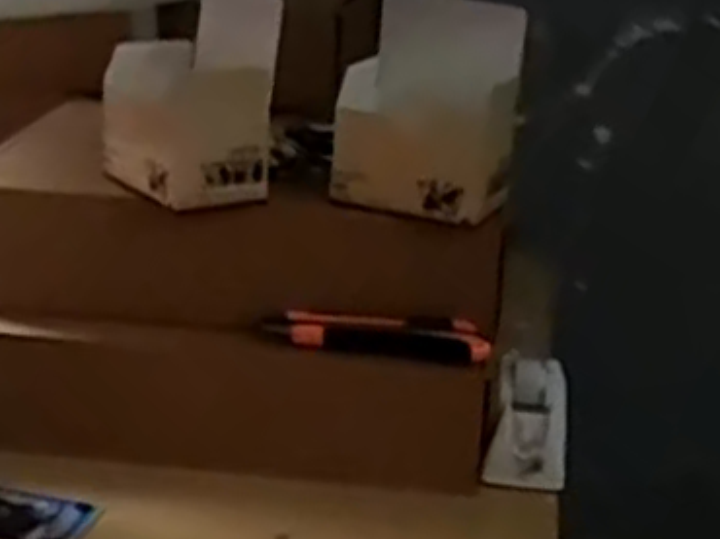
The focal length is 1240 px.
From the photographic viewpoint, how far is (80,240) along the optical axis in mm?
829

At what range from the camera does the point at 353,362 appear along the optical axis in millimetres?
769

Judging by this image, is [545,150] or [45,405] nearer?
[45,405]

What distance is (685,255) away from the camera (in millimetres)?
1442

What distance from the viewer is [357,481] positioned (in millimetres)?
778

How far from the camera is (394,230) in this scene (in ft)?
2.581

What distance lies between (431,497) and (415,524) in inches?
1.64

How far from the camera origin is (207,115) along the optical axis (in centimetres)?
79.1

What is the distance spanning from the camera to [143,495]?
0.771 metres

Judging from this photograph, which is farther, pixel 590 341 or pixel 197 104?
pixel 590 341

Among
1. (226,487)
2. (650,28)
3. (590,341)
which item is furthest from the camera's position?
(590,341)

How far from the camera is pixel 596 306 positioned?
56.94 inches

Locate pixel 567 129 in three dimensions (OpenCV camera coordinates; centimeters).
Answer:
(22.4, -15.1, 133.5)

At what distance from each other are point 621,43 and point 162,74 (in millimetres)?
655

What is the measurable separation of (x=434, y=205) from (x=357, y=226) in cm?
5.3

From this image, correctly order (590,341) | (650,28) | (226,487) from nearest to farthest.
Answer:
(226,487), (650,28), (590,341)

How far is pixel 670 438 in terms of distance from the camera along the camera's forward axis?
1541mm

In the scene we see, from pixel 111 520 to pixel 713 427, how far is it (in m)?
0.975

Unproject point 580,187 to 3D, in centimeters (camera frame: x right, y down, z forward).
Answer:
(23.5, -8.7, 130.9)

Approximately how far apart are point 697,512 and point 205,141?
3.521ft

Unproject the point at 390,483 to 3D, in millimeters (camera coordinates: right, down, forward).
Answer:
(19, 136, 784)

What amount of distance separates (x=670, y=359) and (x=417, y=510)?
2.673ft
